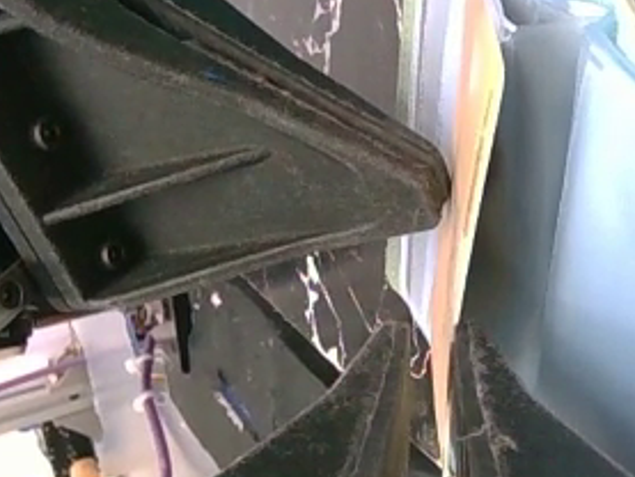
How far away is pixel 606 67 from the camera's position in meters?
0.118

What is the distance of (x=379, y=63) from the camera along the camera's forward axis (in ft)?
0.747

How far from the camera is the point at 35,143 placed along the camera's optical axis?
18.4 centimetres

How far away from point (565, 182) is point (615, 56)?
20 millimetres

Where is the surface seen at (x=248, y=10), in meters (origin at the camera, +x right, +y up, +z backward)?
(-0.022, 0.076, -0.303)

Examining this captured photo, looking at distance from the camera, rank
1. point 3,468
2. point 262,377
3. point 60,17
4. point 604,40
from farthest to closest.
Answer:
point 3,468
point 262,377
point 60,17
point 604,40

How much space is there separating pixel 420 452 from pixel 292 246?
0.351ft

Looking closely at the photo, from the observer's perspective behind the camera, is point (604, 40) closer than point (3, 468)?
Yes

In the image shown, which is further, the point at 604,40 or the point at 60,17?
the point at 60,17

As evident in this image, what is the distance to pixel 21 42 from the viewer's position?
0.179 metres

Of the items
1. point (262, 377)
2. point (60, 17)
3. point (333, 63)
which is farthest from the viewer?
point (262, 377)

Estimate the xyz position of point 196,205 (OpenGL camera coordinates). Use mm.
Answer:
(-25, 7, -191)

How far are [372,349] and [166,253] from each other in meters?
0.083

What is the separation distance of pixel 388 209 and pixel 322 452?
0.089 m

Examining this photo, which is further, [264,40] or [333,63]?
[333,63]

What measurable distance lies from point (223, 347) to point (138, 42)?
0.918 feet

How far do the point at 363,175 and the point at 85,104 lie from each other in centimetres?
5.7

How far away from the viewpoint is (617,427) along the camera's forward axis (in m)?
0.123

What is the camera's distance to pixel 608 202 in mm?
119

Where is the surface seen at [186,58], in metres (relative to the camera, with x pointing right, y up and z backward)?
(-0.024, 0.033, -0.171)

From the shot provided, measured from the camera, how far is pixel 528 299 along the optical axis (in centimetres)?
14.3

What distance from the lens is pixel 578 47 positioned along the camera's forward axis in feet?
0.411

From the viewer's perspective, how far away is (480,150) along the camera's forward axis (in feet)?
0.454
